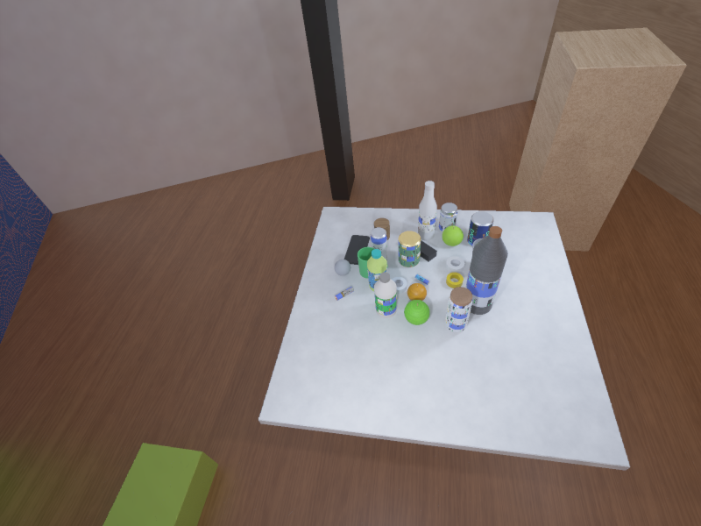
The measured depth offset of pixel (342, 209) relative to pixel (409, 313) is 1.4 feet.
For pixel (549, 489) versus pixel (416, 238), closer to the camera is pixel (416, 238).
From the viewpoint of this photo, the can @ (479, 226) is 4.2 feet away.
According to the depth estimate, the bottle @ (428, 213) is 4.3 feet from the camera.
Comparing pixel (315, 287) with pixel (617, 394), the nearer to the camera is pixel (315, 287).
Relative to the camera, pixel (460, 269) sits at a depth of 4.2 feet.
